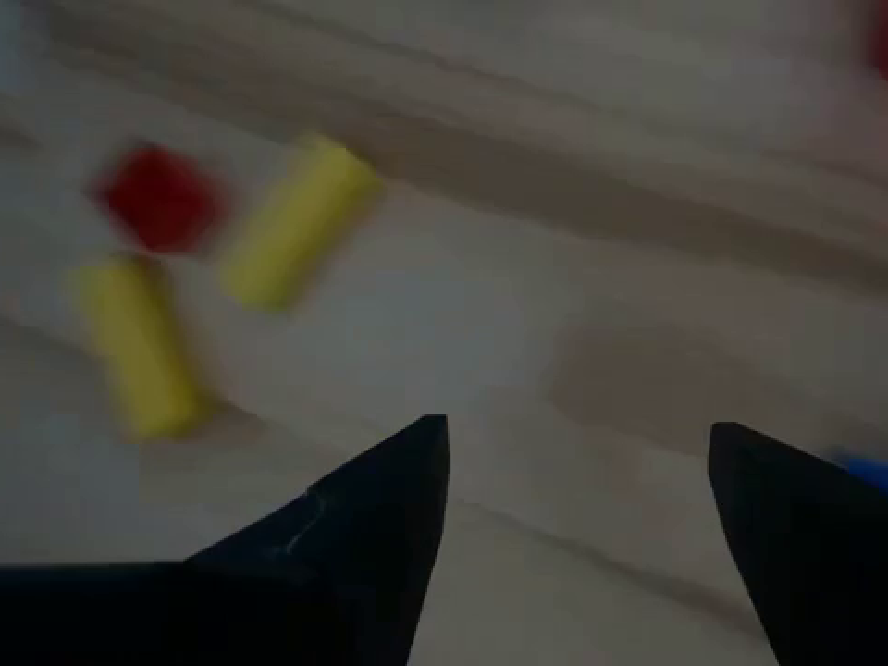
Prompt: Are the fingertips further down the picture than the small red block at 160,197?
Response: yes

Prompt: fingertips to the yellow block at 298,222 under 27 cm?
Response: yes

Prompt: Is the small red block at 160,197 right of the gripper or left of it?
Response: left

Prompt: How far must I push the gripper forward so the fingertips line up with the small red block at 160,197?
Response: 14.3 cm

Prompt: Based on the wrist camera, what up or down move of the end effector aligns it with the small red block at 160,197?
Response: up: 2.5 cm

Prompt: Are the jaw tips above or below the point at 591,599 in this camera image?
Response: above

